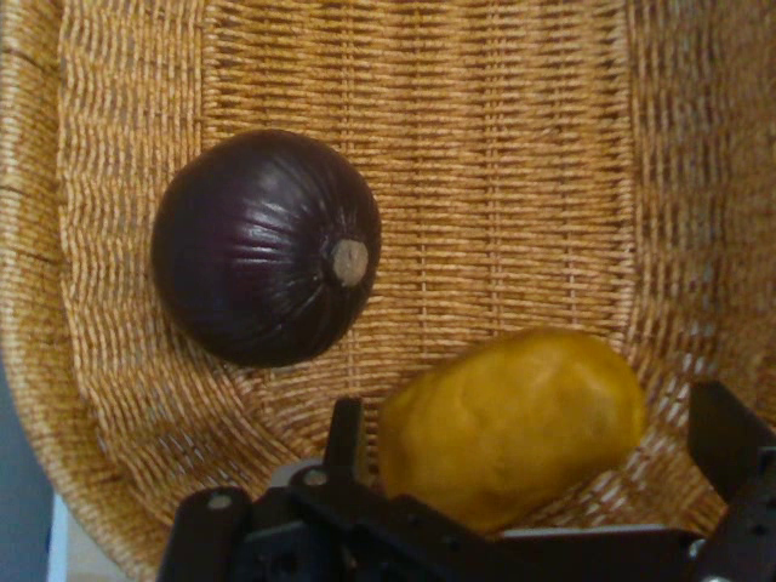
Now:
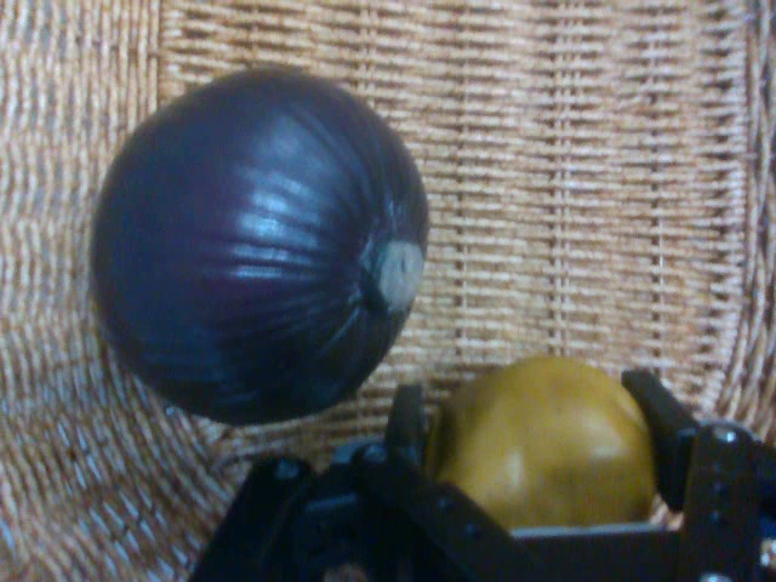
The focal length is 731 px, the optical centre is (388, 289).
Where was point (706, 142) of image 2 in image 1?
[601, 160]
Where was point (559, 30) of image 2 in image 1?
[486, 84]
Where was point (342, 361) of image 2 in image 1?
[314, 321]
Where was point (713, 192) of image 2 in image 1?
[609, 197]
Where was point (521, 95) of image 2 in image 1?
[460, 133]
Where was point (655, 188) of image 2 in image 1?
[563, 196]
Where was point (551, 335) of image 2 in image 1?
[489, 309]
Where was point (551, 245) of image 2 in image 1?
[486, 242]
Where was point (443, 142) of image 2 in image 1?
[403, 170]
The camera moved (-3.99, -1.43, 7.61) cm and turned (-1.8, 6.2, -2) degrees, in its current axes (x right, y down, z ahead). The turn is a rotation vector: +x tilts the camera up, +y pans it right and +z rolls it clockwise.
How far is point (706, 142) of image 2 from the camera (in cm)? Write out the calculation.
In image 1: (601, 160)
Lens distortion: small
Corrected for the turn = (601, 160) rotated by (1.8, -6.2, 2) degrees = (523, 146)
Disparity in x = 523 - 706 = -183 px
Pixels from centre = 523 - 388 = 135 px
Depth = (focal length · move right - pixels from centre · move ahead) / disparity = (731 · (-3.99) - 135 · 7.61) / (-183) = (-2916.69 - 1027.35) / (-183) = -3944.04 / (-183) = 21.6 cm
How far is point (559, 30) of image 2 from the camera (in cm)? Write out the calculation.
In image 1: (486, 84)
Lens distortion: small
Corrected for the turn = (486, 84) rotated by (1.8, -6.2, 2) degrees = (414, 63)
Disparity in x = 414 - 559 = -145 px
Pixels from centre = 414 - 388 = 26 px
Depth = (focal length · move right - pixels from centre · move ahead) / disparity = (731 · (-3.99) - 26 · 7.61) / (-145) = (-2916.69 - 197.86) / (-145) = -3114.55 / (-145) = 21.5 cm
